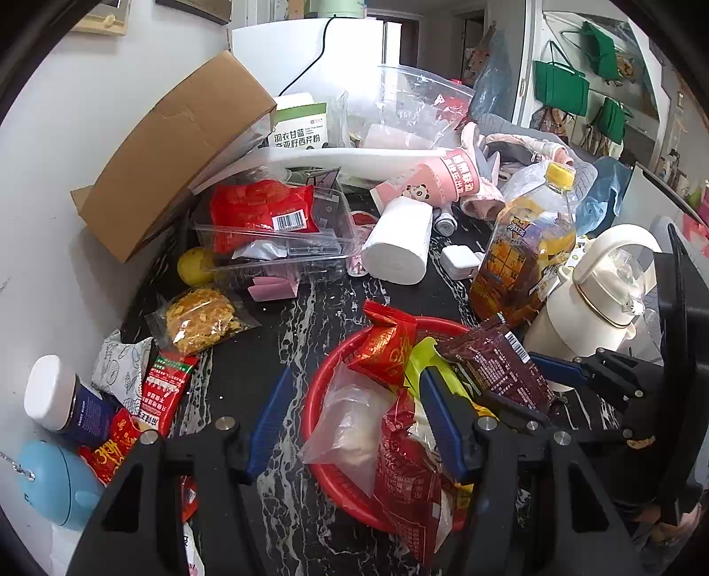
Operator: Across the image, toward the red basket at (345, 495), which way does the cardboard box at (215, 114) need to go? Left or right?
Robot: right
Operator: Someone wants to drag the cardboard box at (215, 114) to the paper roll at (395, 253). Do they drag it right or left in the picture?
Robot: right
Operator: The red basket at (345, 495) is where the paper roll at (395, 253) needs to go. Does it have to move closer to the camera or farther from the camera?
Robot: closer
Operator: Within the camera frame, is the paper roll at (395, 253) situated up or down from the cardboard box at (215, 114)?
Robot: down
